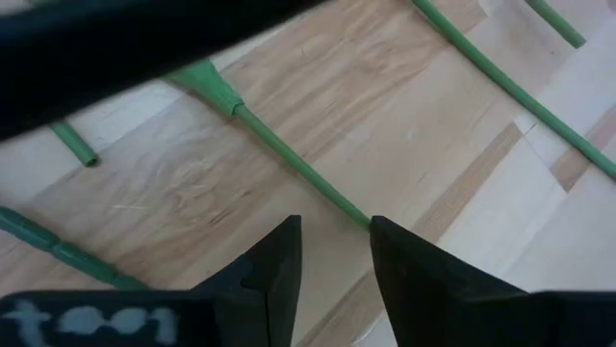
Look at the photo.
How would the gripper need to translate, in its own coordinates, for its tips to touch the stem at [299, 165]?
left 0.014m, then up 0.020m, then forward 0.011m

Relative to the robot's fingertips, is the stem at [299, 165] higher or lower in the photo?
higher

